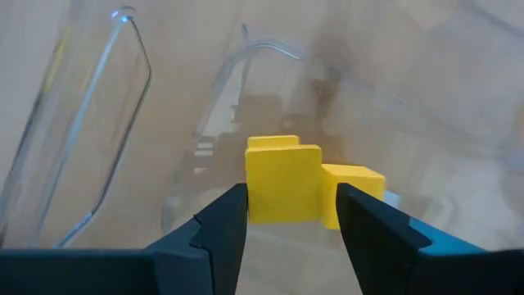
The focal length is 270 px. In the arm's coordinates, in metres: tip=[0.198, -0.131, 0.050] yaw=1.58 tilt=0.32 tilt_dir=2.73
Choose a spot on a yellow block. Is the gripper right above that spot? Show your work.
Yellow block: at (282, 184)
Where the gripper would land: (284, 191)
Offset right in the picture ≈ -0.001 m
Offset up in the picture ≈ 0.002 m
Picture right, in the arm's axes = (cos(yaw), sin(yaw)) = (cos(1.58), sin(1.58)) = (-0.009, 1.000)
Picture up, in the arm's axes = (-sin(yaw), cos(yaw)) = (-1.000, -0.009)
Move = offset right × picture right + offset up × picture up = -0.001 × (-0.009, 1.000) + 0.002 × (-1.000, -0.009) = (-0.002, -0.001) m
Target = tip + move = (0.198, -0.131) + (-0.002, -0.001) = (0.196, -0.132) m
Distance to move = √((-0.002)² + (-0.001)²) = 0.002 m
Lined up (within 0.02 m)? 0.002 < 0.02, so yes
